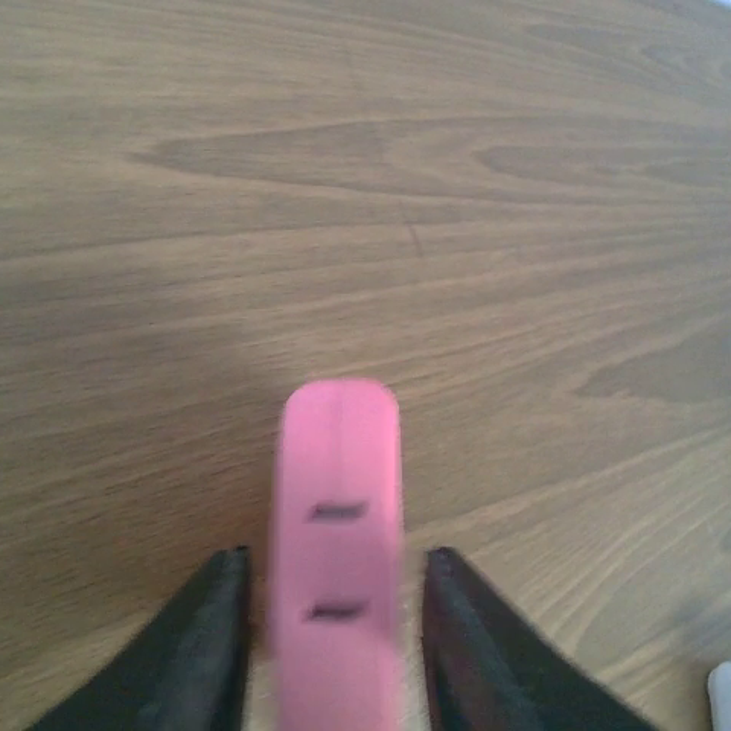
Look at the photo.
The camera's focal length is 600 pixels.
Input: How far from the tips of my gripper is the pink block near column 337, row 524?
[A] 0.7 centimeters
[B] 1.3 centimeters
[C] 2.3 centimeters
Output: C
